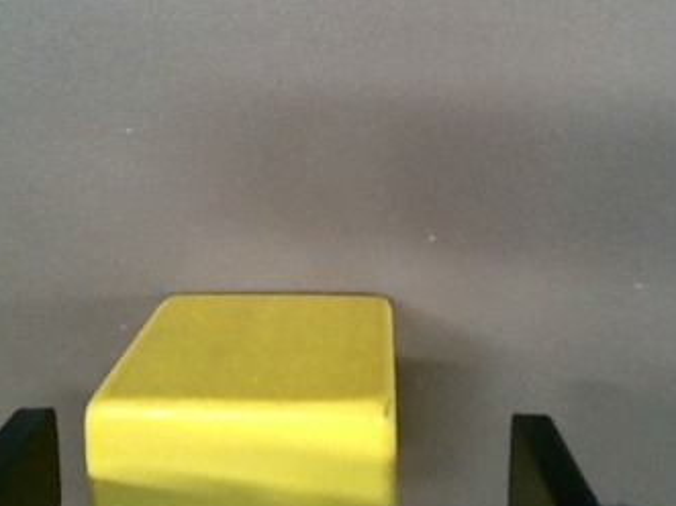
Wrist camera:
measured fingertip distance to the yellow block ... 43 mm
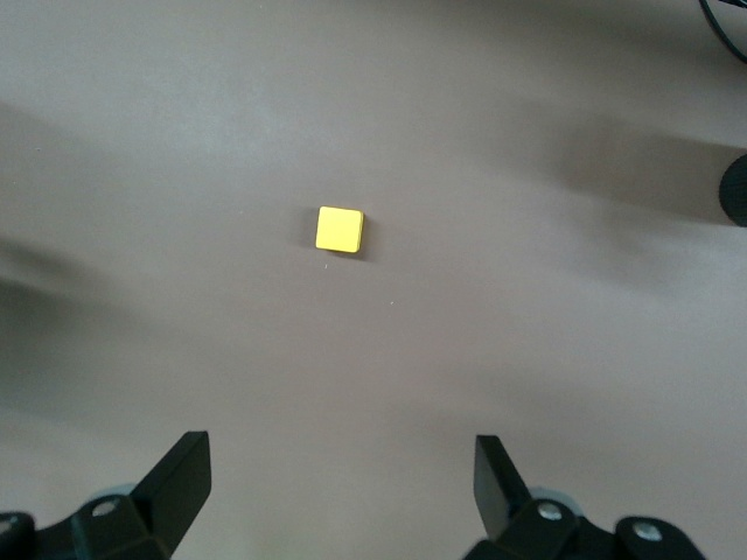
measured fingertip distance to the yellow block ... 395 mm
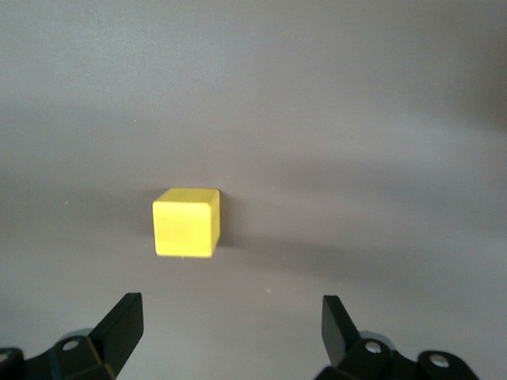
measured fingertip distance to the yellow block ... 114 mm
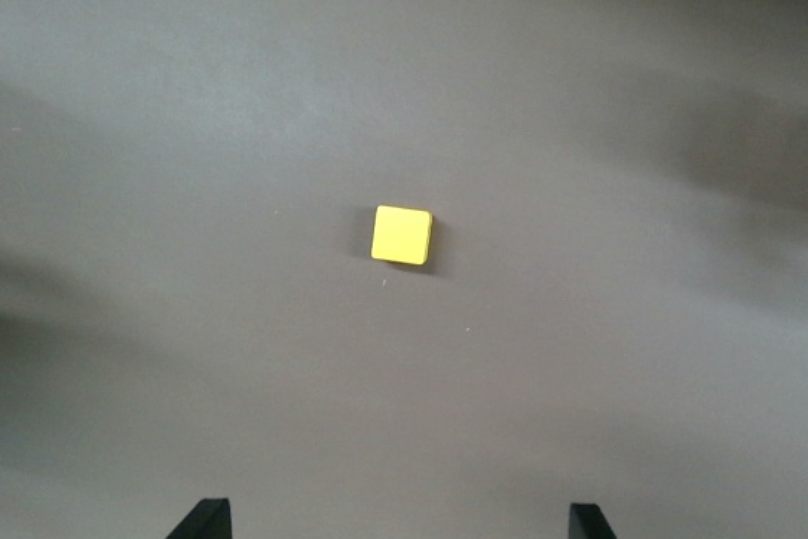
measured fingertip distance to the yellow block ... 394 mm
